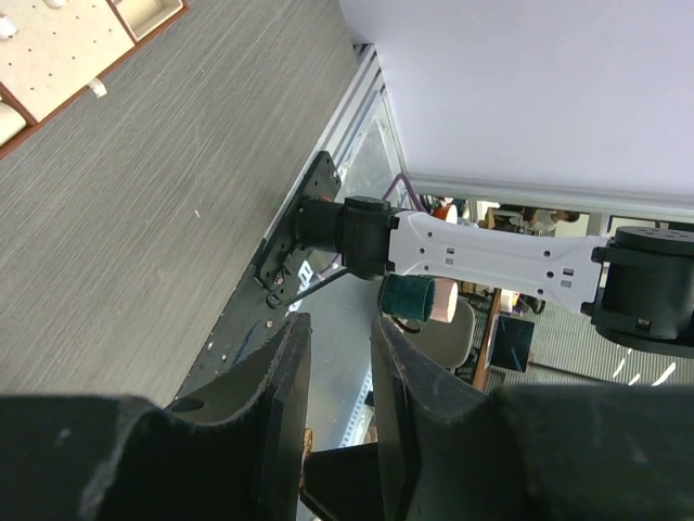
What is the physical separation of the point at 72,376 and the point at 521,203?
0.754m

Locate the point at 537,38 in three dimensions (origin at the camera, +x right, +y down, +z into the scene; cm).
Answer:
(25.1, -29.7, 55.8)

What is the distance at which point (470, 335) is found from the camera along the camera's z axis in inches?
81.86

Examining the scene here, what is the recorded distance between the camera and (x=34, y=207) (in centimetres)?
27.1

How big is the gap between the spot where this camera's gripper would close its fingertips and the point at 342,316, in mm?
564

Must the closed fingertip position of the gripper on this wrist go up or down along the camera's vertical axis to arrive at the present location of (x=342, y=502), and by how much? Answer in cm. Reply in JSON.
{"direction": "down", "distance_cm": 5.6}

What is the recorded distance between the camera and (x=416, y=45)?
62.8 cm

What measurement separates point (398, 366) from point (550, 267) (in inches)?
12.78

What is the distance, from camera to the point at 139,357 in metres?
0.363

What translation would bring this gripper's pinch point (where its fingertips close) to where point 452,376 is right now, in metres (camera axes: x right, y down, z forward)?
(0.025, 0.005, -0.063)

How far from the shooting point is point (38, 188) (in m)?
0.271

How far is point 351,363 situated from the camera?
2.562 ft

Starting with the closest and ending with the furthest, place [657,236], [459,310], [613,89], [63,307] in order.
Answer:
[63,307] → [657,236] → [613,89] → [459,310]

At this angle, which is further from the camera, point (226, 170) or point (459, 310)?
point (459, 310)

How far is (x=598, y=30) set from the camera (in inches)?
20.66

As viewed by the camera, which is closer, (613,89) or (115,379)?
(115,379)

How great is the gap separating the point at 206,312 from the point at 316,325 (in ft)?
0.754

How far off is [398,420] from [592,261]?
0.338m

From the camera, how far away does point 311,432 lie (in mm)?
682

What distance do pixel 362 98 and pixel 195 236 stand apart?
374 millimetres

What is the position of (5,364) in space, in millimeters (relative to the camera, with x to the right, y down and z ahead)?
(-221, 65, 272)

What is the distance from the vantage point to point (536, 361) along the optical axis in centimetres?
307.7

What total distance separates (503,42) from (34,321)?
62.0 centimetres

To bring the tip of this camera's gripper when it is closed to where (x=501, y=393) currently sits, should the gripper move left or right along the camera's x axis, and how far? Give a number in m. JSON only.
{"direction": "right", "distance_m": 0.017}

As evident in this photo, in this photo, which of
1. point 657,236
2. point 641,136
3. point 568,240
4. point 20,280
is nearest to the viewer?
point 20,280

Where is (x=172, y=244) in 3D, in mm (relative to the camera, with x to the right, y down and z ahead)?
(-155, -16, 376)

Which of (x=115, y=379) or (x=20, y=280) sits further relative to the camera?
(x=115, y=379)
